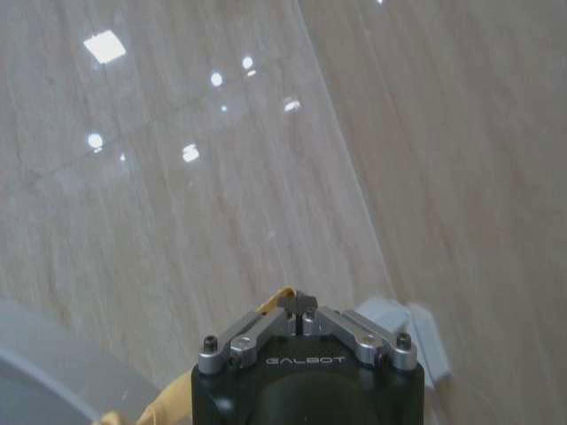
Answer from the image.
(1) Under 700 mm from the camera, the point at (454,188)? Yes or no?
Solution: Yes.
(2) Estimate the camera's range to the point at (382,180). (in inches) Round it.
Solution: About 21 in.
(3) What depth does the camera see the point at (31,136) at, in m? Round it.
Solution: About 0.65 m.
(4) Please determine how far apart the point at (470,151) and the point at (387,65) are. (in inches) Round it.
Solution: About 6 in.
